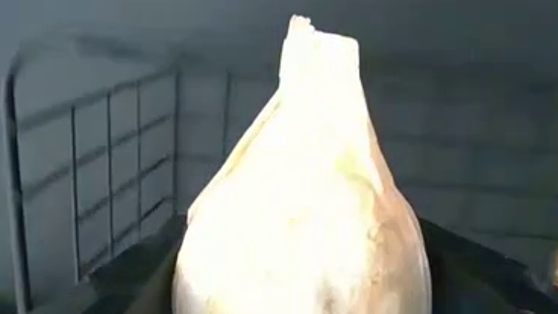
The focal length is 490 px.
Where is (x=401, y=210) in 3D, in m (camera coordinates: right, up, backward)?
(0.022, -0.010, -0.091)

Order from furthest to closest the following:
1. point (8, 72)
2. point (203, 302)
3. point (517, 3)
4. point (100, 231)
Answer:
point (100, 231) > point (8, 72) > point (517, 3) > point (203, 302)

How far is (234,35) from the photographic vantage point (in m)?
0.263

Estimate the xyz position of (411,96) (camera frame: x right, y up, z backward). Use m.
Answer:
(0.070, 0.032, -0.267)

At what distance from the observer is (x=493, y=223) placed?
28.9 cm

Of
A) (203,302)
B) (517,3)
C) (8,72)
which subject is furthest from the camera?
(8,72)

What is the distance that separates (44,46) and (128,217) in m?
0.115

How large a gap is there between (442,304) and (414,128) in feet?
0.646

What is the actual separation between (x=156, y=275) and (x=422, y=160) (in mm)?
225

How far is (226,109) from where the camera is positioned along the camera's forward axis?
277 millimetres

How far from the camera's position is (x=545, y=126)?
0.878 feet

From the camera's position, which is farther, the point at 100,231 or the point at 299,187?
the point at 100,231

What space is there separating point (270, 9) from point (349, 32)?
1.68 inches

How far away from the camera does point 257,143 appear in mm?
93

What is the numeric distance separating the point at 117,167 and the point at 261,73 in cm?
10.7

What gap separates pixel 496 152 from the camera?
0.274 metres

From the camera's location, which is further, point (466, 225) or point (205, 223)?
point (466, 225)

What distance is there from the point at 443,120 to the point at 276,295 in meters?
0.214

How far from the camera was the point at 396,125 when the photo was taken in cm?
27.3

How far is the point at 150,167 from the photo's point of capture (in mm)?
292

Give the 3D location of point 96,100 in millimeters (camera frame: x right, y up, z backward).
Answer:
(-108, 33, -282)

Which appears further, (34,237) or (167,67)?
(34,237)

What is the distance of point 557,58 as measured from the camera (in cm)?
25.6
